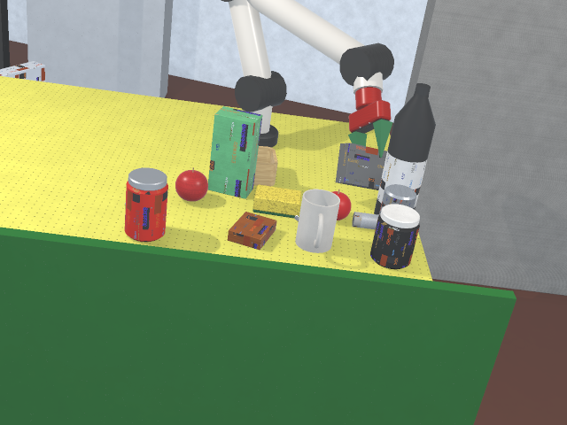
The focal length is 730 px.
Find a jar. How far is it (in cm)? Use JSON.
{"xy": [395, 236], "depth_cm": 142.0}
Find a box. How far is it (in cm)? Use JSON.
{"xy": [234, 151], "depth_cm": 159.9}
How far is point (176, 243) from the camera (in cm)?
143.6
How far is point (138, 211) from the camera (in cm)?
138.8
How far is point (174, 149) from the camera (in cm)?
183.0
